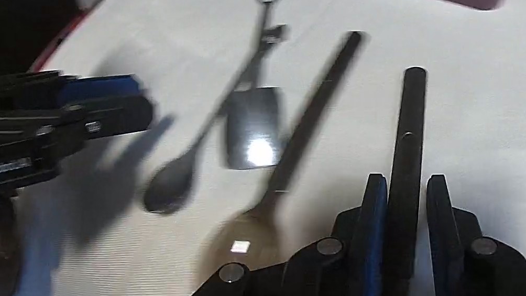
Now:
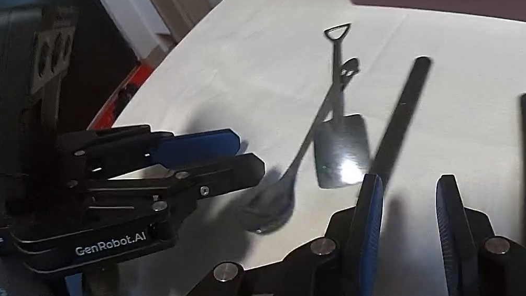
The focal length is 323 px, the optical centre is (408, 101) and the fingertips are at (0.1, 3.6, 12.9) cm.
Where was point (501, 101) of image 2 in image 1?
[438, 90]
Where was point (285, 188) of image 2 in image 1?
[185, 165]
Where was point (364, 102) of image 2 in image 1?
[286, 74]
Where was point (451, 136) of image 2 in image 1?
[376, 122]
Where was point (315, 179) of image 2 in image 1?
[221, 157]
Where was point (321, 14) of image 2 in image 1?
out of view
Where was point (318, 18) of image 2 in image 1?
out of view
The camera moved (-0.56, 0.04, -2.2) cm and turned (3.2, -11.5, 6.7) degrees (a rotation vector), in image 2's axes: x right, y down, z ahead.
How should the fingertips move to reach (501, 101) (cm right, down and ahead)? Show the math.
Match in image 1: (438, 90)
Lens distortion: small
Corrected for the turn = (438, 90) rotated by (-3.2, 11.5, -6.7) degrees = (505, 101)
Shift in x = 505 - 501 = 4 px, too small to triangulate
Depth ≈ 18.1 cm
Right of the camera ≈ 5.4 cm
Down from the camera ≈ 0.0 cm
From the fingertips = (right, down, depth) - fingertips = (5.4, 0.0, 18.1) - (0.1, 3.6, 12.9) = (5.3, -3.6, 5.2) cm
Would closing now pinch that exact spot? no
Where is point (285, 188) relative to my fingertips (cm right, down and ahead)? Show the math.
Match in image 1: (185, 165)
Lens distortion: too large to triangulate
Depth ≈ 17.0 cm
Right of the camera ≈ -7.0 cm
Down from the camera ≈ 5.0 cm
From the fingertips = (right, down, depth) - fingertips = (-7.0, 5.0, 17.0) - (0.1, 3.6, 12.9) = (-7.1, 1.4, 4.1) cm
Would closing now pinch that exact spot? no
